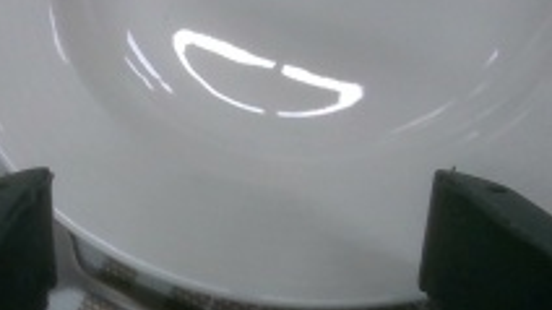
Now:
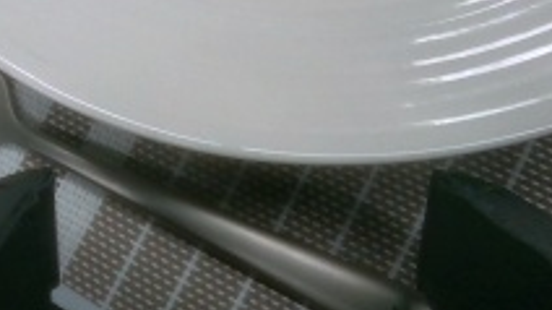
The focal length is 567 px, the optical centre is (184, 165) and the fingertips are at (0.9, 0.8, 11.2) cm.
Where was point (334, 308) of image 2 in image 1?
out of view
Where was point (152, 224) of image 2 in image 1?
out of view
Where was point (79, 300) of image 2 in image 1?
out of view
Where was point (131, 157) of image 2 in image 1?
[170, 298]
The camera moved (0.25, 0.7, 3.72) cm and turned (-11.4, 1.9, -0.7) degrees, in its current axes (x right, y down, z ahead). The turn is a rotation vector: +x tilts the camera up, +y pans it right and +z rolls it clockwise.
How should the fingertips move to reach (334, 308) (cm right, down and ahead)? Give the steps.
Same point in image 1: out of view, so can't triangulate
Depth ~ 11.8 cm
Right of the camera = (x - centre x) * depth / focal length = (334 - 184) * 11.8 / 567 = 3.1 cm
Down from the camera = (y - centre y) * depth / focal length = (308 - 165) * 11.8 / 567 = 3.0 cm
Offset = (right, down, depth) - fingertips = (3.1, 3.0, 11.8) - (0.9, 0.8, 11.2) = (2.2, 2.2, 0.6) cm
Between the fingers? no
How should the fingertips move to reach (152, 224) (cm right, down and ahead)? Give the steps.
Same point in image 1: out of view, so can't triangulate
Depth ~ 12.8 cm
Right of the camera = (x - centre x) * depth / focal length = (152 - 184) * 12.8 / 567 = -0.7 cm
Down from the camera = (y - centre y) * depth / focal length = (224 - 165) * 12.8 / 567 = 1.3 cm
Offset = (right, down, depth) - fingertips = (-0.7, 1.3, 12.8) - (0.9, 0.8, 11.2) = (-1.6, 0.5, 1.6) cm
Between the fingers? maybe
